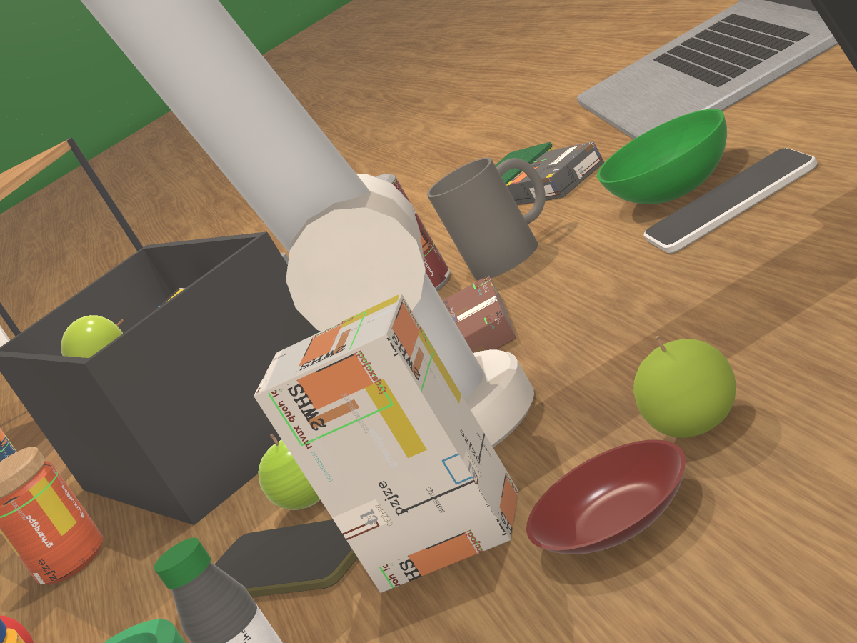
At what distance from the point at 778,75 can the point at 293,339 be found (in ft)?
1.93

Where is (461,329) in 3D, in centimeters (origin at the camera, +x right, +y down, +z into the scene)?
(2.9, 0.7, 130.3)

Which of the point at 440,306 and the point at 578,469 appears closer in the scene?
the point at 578,469

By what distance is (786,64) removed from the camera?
5.081 ft

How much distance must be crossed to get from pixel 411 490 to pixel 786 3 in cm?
97.2

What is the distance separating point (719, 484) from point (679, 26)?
1206mm

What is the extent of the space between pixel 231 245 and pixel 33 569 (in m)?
0.34

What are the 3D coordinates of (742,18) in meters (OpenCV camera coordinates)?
(0.372, -0.359, 1.792)

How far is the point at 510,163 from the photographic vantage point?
1475 millimetres

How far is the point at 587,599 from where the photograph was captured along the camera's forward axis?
86.1cm

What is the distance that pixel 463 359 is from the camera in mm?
1130

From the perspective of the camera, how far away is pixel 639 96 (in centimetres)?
172.8

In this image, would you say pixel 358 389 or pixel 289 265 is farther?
pixel 289 265

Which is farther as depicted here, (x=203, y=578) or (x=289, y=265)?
(x=289, y=265)

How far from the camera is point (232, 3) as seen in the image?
14.367ft

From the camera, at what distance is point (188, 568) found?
85.5 centimetres

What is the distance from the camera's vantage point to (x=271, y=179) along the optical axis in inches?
41.83
